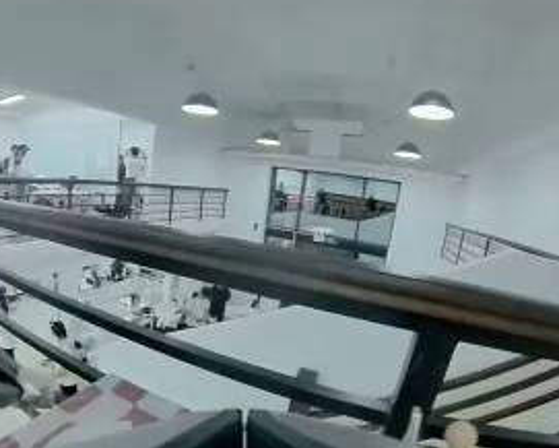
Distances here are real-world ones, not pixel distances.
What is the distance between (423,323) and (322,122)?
620.4 cm

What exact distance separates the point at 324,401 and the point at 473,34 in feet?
13.906

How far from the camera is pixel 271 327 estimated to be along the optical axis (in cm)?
209.0

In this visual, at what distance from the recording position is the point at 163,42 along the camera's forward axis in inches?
162.91

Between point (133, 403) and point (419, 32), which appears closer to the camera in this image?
point (133, 403)

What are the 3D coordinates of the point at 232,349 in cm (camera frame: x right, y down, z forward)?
(-34.2, 92.2, 212.7)

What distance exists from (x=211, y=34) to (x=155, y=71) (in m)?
1.345

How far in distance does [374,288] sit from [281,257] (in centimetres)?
14.4

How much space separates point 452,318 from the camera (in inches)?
15.44

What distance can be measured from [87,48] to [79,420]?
476.7cm

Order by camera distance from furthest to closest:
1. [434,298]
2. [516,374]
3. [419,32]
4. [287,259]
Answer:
[419,32], [516,374], [287,259], [434,298]

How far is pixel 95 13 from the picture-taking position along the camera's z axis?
3.152 meters

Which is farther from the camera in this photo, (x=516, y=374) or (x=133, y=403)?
(x=516, y=374)

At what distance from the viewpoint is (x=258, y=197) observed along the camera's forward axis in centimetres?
715.0

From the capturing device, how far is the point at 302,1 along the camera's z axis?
3.241 meters

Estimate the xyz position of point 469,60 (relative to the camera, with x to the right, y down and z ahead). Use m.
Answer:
(2.486, -2.170, 3.609)

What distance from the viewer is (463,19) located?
2922mm

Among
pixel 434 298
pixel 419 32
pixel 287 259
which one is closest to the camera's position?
pixel 434 298

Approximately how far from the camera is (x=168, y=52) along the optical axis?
4.375 meters

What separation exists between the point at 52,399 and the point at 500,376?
2272mm

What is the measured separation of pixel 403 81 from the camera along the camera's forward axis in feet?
14.968

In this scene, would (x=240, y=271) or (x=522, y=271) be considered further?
(x=522, y=271)

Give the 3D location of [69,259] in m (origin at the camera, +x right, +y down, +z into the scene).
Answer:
(-3.019, 0.444, 3.854)
